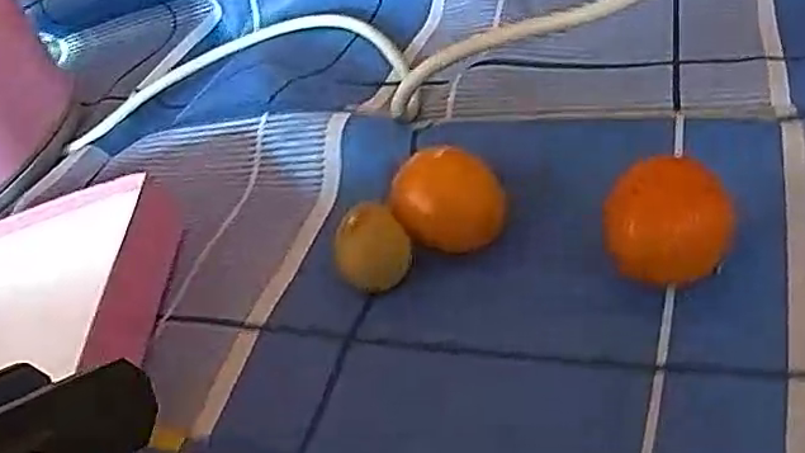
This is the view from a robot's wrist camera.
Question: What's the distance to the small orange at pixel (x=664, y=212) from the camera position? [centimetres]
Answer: 22 cm

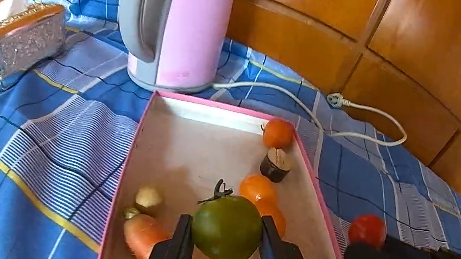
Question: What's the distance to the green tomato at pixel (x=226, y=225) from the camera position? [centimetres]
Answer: 10 cm

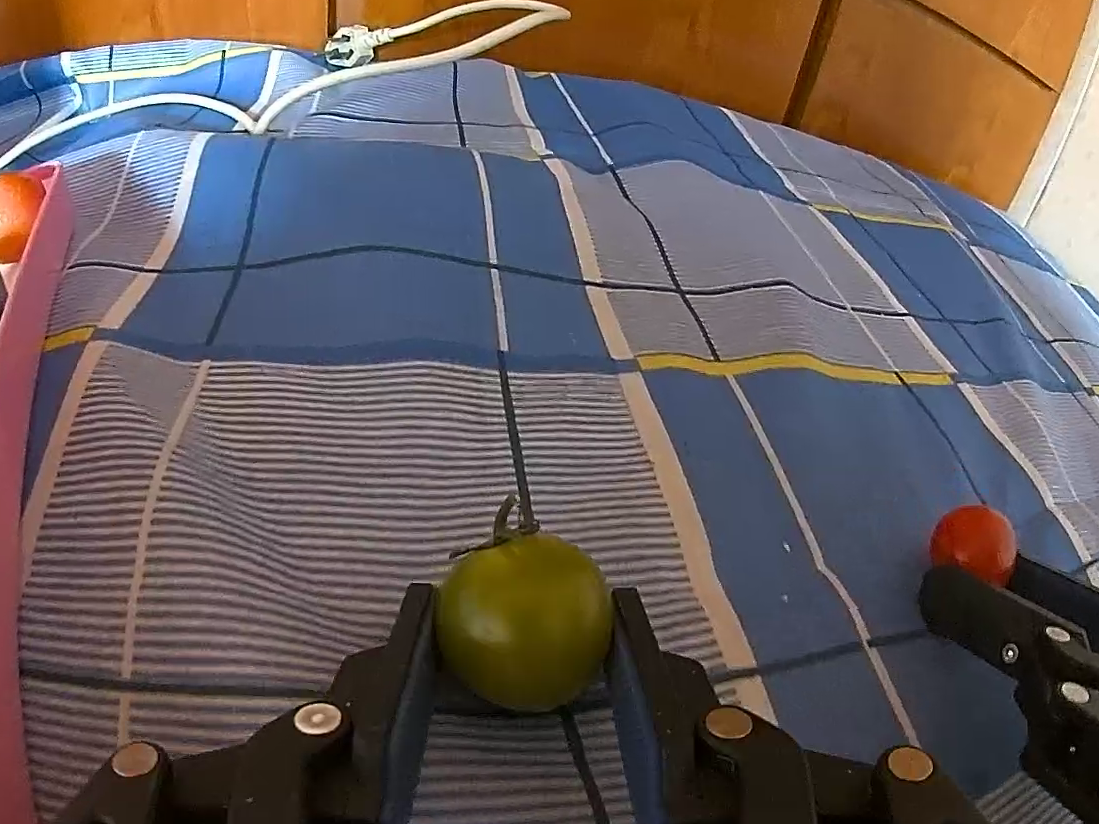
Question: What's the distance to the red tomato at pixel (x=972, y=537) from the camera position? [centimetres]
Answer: 14 cm

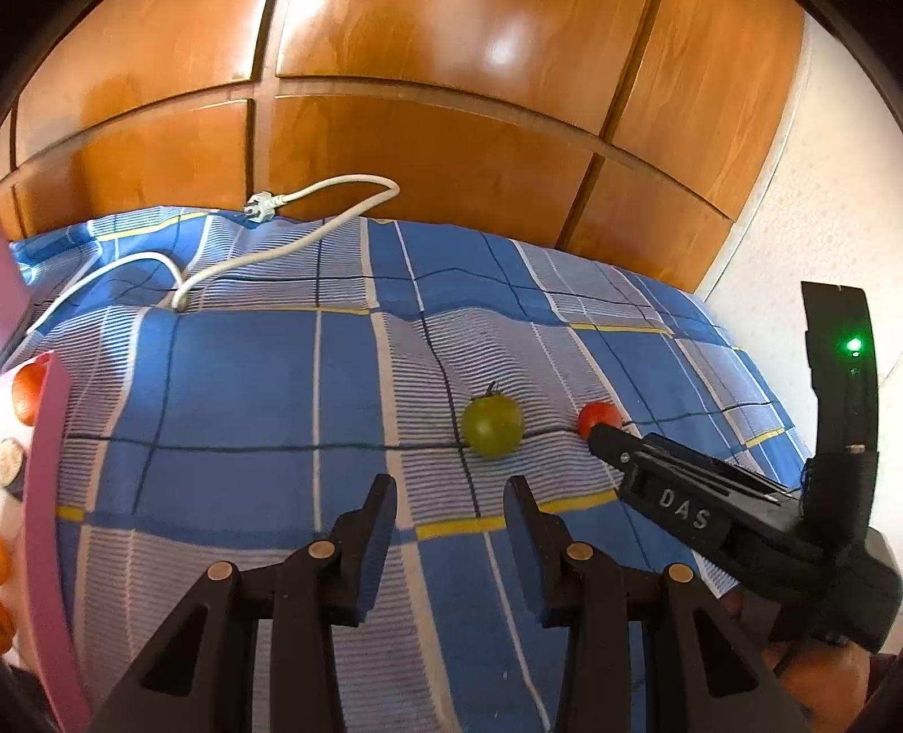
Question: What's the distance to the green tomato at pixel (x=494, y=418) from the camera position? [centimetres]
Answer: 17 cm

